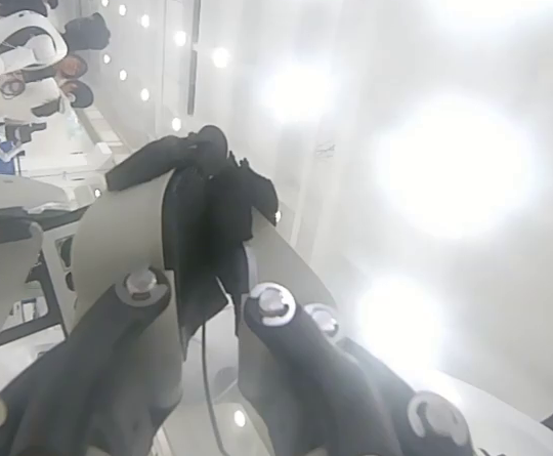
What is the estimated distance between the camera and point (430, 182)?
4077 mm

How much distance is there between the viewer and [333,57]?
4520mm

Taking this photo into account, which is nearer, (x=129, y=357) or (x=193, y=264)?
(x=129, y=357)

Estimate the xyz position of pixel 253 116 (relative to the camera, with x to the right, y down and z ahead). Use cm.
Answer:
(-32.0, -141.3, 553.9)

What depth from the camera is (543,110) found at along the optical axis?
10.786 ft

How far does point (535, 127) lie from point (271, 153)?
109.84 inches

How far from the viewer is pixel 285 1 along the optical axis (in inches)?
189.68

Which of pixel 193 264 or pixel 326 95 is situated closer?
pixel 193 264

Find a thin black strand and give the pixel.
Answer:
(205, 374)

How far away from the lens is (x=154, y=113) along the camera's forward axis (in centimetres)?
668.0

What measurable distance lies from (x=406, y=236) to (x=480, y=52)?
1661 millimetres

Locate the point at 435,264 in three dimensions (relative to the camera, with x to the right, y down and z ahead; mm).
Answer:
(1340, 284, 4248)

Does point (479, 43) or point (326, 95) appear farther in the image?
point (326, 95)

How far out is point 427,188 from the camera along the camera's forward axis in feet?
13.452

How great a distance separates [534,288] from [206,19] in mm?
4758

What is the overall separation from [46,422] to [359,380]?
0.163 feet

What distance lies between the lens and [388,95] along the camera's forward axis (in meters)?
4.152

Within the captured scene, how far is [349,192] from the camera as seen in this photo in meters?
4.742
